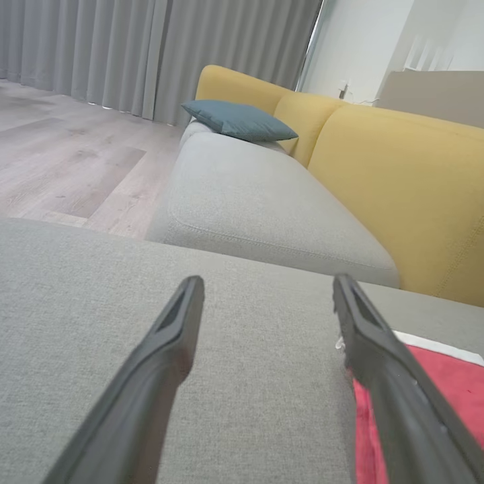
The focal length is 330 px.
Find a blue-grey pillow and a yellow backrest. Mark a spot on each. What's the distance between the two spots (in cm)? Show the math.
Blue-grey pillow: at (234, 119), depth ≈ 162.0 cm
Yellow backrest: at (470, 199), depth ≈ 66.9 cm
Offset across the image ≈ 80.0 cm
Depth offset = 162.0 - 66.9 = 95.1 cm
Straight-line distance = √(offset across the image² + depth offset²) = √(80.0² + 95.1²) = 124.3 cm
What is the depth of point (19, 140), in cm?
170.1
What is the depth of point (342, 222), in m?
0.857
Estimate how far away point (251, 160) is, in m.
1.151
